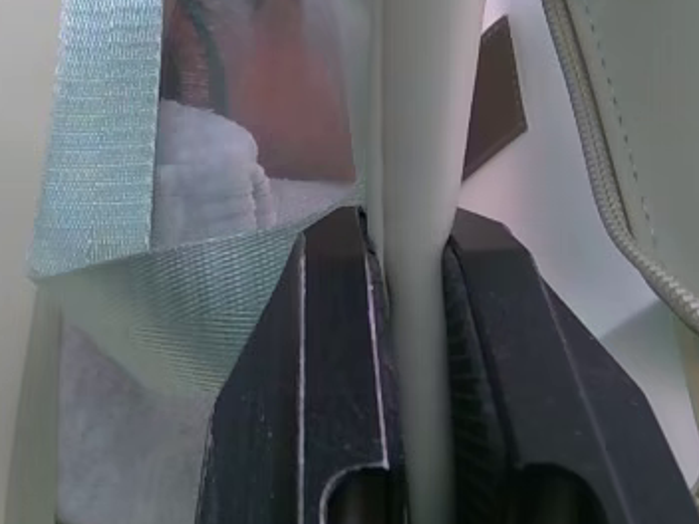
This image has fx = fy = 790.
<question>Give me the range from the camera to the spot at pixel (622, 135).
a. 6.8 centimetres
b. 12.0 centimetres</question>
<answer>b. 12.0 centimetres</answer>
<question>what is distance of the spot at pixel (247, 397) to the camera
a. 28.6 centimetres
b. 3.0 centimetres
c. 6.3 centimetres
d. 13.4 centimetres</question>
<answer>c. 6.3 centimetres</answer>
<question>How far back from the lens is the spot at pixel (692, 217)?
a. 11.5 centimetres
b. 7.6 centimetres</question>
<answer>a. 11.5 centimetres</answer>
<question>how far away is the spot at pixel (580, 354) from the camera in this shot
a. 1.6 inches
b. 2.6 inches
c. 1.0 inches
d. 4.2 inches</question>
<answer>b. 2.6 inches</answer>
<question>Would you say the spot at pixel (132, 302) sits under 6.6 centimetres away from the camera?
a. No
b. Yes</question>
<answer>a. No</answer>
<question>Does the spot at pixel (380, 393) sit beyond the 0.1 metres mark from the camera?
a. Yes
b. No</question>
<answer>b. No</answer>
